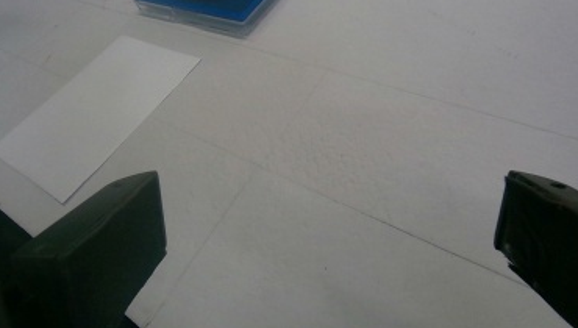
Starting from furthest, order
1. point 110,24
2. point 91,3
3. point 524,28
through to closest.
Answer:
point 91,3 → point 110,24 → point 524,28

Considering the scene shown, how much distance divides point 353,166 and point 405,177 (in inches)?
1.18

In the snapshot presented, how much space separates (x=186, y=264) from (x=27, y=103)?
9.08 inches

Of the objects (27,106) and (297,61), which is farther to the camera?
(27,106)

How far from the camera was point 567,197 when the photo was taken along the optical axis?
0.237ft

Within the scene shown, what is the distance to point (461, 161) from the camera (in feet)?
0.627

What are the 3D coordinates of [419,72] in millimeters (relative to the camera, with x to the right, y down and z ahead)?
(91, -63, 232)

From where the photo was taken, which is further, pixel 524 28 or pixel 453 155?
pixel 524 28

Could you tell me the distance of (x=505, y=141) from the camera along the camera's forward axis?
19.3cm

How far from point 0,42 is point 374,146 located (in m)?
0.405

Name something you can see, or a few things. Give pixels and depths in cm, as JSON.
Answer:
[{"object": "card", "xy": [97, 116], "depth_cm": 27.1}]

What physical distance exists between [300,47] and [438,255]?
183 millimetres

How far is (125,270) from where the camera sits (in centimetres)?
7.4

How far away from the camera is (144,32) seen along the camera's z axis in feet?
1.058

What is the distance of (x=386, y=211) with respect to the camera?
183 mm

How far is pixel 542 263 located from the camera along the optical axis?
0.076 meters

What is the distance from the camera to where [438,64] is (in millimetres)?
233

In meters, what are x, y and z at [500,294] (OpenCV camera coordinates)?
(0.097, 0.060, 0.153)
